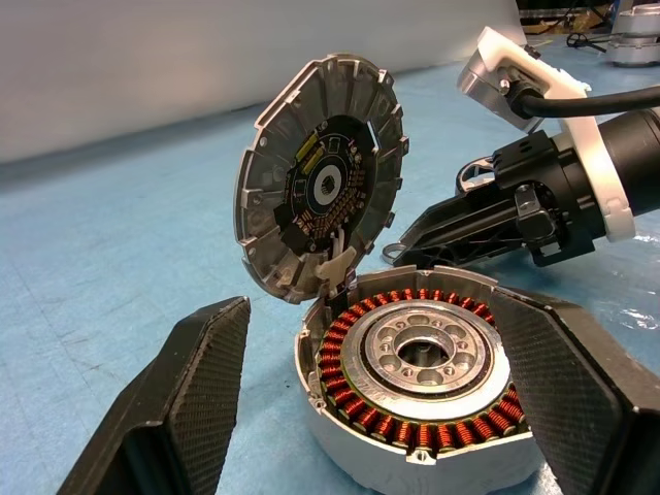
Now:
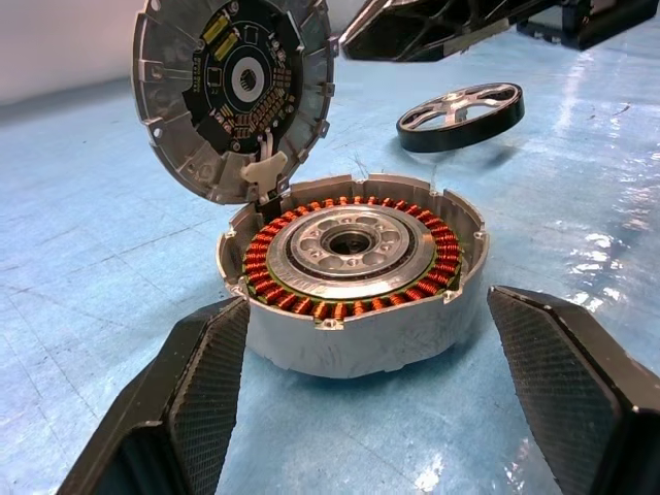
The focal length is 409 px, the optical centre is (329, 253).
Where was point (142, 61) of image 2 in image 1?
[246, 191]
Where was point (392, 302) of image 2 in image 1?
[475, 429]
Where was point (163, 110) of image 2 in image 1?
[256, 229]
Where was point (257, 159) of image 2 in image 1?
[329, 256]
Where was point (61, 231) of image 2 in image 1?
[125, 299]
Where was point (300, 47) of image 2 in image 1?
[375, 149]
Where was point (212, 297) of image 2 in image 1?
[279, 386]
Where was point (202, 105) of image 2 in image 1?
[287, 214]
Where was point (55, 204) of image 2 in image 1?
[117, 268]
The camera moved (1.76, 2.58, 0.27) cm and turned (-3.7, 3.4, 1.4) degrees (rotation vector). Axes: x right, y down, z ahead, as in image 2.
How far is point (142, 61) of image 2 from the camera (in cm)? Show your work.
Match in image 1: (246, 191)
Lens distortion: small
With the camera's turn undone = (246, 191) rotated by (3.7, -3.4, -1.4) degrees = (217, 165)
Disparity in y = 165 − 61 = 104 px
Pixels from centre = 165 − 253 = -88 px
Depth = (focal length × move down − pixels from centre × move ahead) / disparity = (409 × 2.58 − (-88) × 0.27) / 104 = (1055.22 − (-23.76)) / 104 = 1078.98 / 104 = 10.4 cm
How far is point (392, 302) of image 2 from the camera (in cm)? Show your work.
Match in image 1: (475, 429)
Lens distortion: small
With the camera's turn undone = (475, 429) rotated by (3.7, -3.4, -1.4) degrees = (449, 392)
Disparity in y = 392 − 302 = 90 px
Pixels from centre = 392 − 253 = 139 px
Depth = (focal length × move down − pixels from centre × move ahead) / disparity = (409 × 2.58 − 139 × 0.27) / 90 = (1055.22 − 37.53) / 90 = 1017.69 / 90 = 11.3 cm
